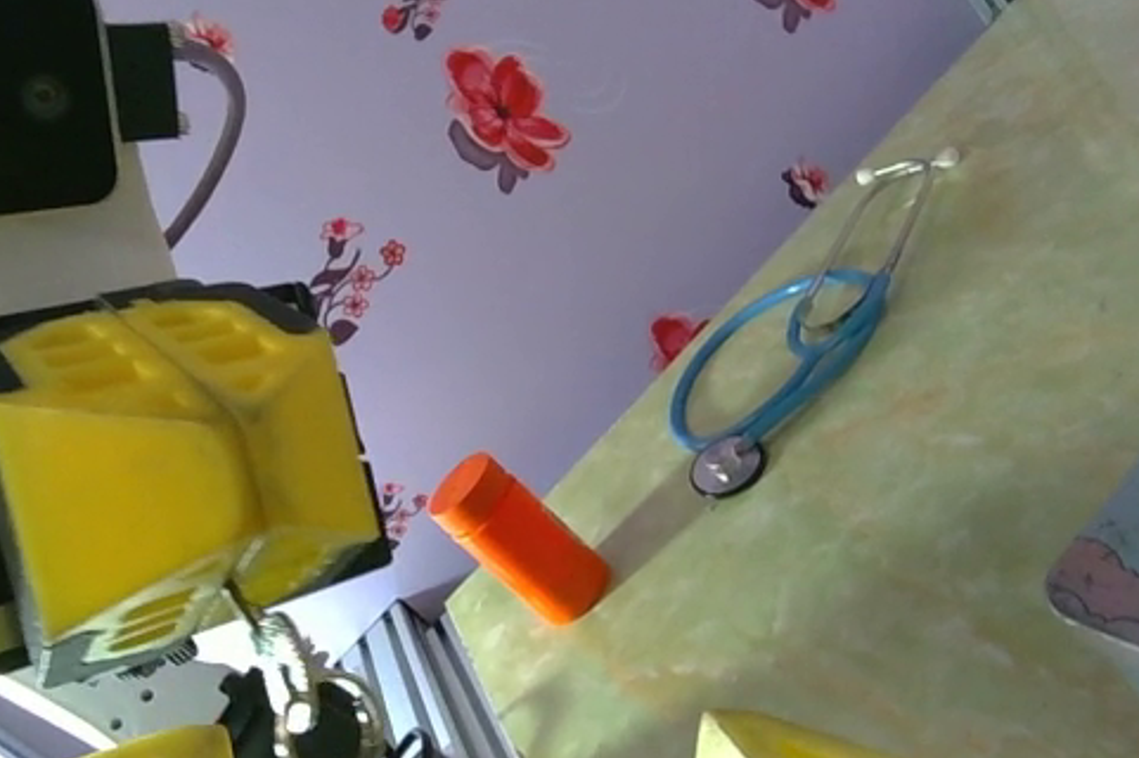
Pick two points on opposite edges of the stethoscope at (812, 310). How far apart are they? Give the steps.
True span ~ 26.6 cm
Edges: (695, 453), (945, 149)
Span in the image = sqrt((945 - 695)**2 + (453 - 149)**2) = 394 px
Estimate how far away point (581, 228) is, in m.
0.763
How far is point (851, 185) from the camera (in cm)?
69.3
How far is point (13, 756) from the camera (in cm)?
62.5
